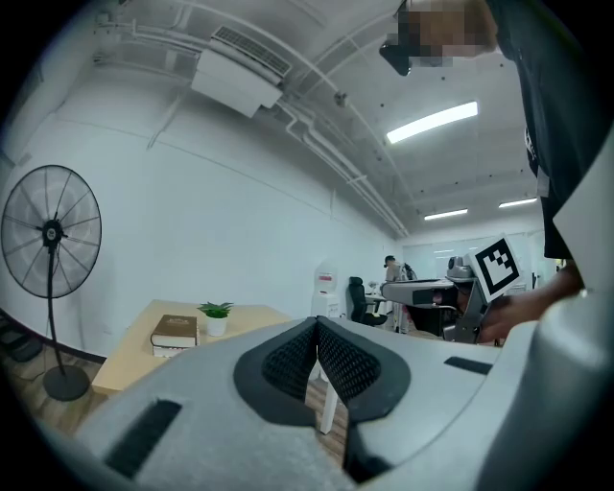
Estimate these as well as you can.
Let me know the depth of point [194, 200]. Answer in m. Just the number. Answer: 1.10
Please identify which of point [377, 297] and point [295, 121] is nearest the camera. Answer: point [295, 121]
What's the range from the camera to point [198, 128]? Answer in m. Just the number. Answer: 1.09
